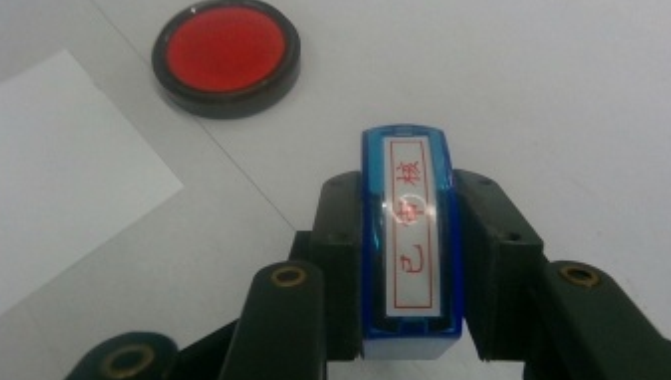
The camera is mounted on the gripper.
Give me the depth of the blue stamp at <411, 243>. Round it. 8 cm
Give an estimate of the distance between the white paper at <36, 191> and the surface at <34, 377>. Round it. 7 cm
Please compute the straight-line distance between the surface at <6, 249> and the blue stamp at <411, 243>. Round it. 17 cm
what depth is the white paper at <36, 191> at
Round it. 19 cm
Where along the depth axis is the surface at <454, 267>, counting from the camera? Round it. 8 cm
Could you estimate how far the surface at <279, 20> is from the camera? Round it. 21 cm
How far from the camera would you say the surface at <265, 46> is? Round it. 21 cm
